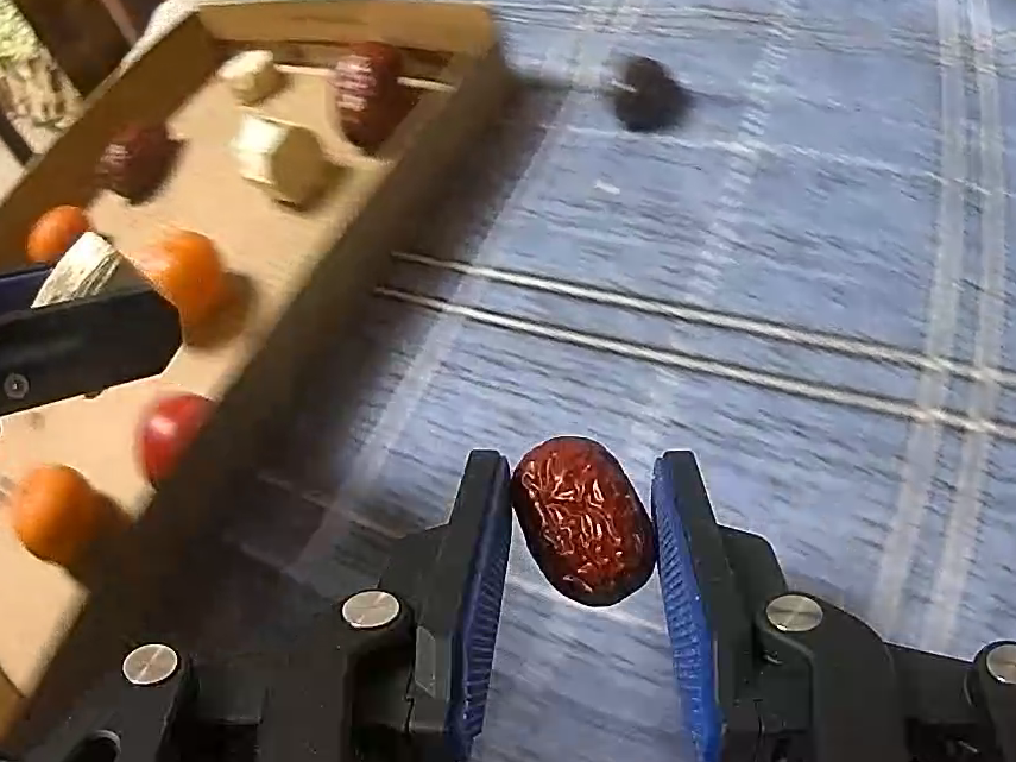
If the photo were flipped horizontally, which side would the smooth red tomato at (171, 421) be on, right or left?
right
If this photo were rotated 90 degrees counterclockwise, would the small dark round fruit at (647, 99) be above or below the smooth red tomato at (171, 421)?
above
If a flash went off at the camera, which object would its light reach last, the wrinkled red date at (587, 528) or the small dark round fruit at (647, 99)?
the small dark round fruit
Using a heat-style depth colormap where near is light and far is dark, would the small dark round fruit at (647, 99) or the wrinkled red date be the lighter patch? Answer the small dark round fruit at (647, 99) or the wrinkled red date.
the wrinkled red date
